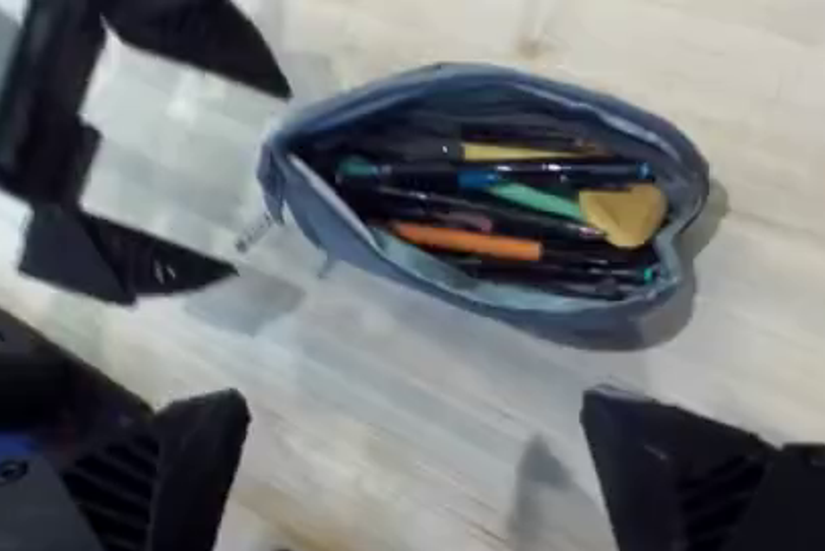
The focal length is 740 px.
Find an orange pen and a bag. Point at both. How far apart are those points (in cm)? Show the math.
Orange pen: at (506, 247), depth ~ 37.0 cm
Bag: at (448, 90), depth ~ 33.4 cm
Difference in the image plane ~ 7.2 cm
Depth difference = 37.0 - 33.4 = 3.6 cm
Straight-line distance = sqrt(difference in the image plane**2 + depth difference**2) = sqrt(7.2**2 + 3.6**2) = 8.0 cm
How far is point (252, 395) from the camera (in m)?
0.471
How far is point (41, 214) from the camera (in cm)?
37.6
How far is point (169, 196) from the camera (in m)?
0.513
